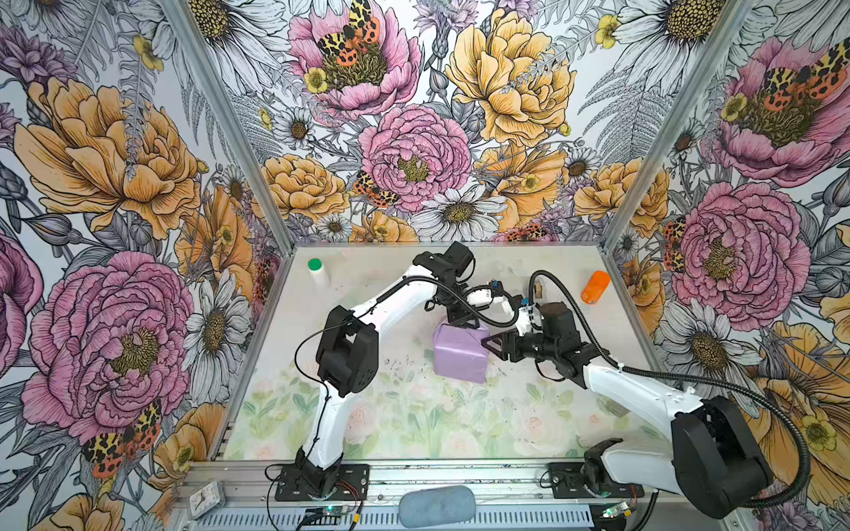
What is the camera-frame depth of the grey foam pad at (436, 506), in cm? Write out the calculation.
Edges: (398, 511), (475, 500)
Real span ≈ 16.3 cm
Apparent span = sqrt((475 - 398)^2 + (511 - 500)^2) = 78 px
Focal length ≈ 340 px
Depth = focal length * real span / apparent span = 340 * 16.3 / 78 = 71.1 cm
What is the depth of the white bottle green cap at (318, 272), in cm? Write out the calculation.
Edges: (312, 256), (323, 289)
Real span ≈ 11.2 cm
Apparent span = sqrt((323 - 312)^2 + (289 - 256)^2) = 35 px
Depth = focal length * real span / apparent span = 340 * 11.2 / 35 = 108.8 cm
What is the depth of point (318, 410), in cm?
60.3
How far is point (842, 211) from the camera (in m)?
0.565
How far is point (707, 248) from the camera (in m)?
0.838
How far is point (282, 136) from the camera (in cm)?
97.0
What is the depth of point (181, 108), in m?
0.767
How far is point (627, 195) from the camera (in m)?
1.126
